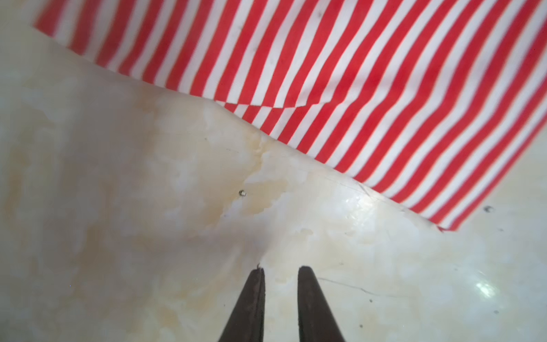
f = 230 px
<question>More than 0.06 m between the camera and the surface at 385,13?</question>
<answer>yep</answer>
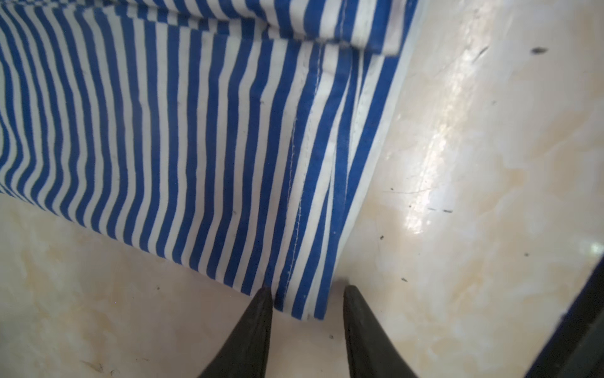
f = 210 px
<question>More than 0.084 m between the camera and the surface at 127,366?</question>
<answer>yep</answer>
